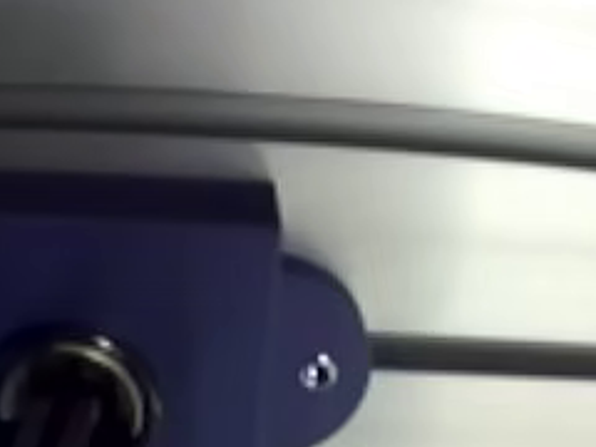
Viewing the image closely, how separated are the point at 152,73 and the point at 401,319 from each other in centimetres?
7.3

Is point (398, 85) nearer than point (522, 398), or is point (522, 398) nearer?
point (398, 85)

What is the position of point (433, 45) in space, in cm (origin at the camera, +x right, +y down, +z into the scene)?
(2.6, -3.4, 18.0)

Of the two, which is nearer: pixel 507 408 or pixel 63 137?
pixel 63 137

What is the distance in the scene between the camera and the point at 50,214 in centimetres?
16.5

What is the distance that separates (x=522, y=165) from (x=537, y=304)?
0.032 metres

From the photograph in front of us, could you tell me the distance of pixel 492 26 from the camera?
18.0 centimetres

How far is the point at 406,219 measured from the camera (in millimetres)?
194

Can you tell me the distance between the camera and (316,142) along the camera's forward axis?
18.8 centimetres

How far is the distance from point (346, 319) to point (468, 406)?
0.136 feet

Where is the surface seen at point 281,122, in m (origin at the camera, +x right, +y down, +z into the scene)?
(-0.003, -0.020, 0.188)

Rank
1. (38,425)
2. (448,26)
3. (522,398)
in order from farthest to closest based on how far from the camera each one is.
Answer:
(522,398), (448,26), (38,425)

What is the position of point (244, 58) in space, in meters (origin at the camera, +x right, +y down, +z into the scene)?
(-0.010, -0.031, 0.179)

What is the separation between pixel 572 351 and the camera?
0.213 metres

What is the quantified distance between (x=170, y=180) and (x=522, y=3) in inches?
3.01

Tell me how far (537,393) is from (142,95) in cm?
11.0

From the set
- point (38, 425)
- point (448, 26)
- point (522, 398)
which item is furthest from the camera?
point (522, 398)

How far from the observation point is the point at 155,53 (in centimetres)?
17.7

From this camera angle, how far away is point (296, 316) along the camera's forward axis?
0.624 feet

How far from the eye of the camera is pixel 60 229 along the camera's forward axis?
16.4cm

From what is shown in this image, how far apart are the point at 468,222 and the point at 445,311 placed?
2.1 centimetres

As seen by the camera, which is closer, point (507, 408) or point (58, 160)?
point (58, 160)

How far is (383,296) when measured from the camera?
0.200 metres
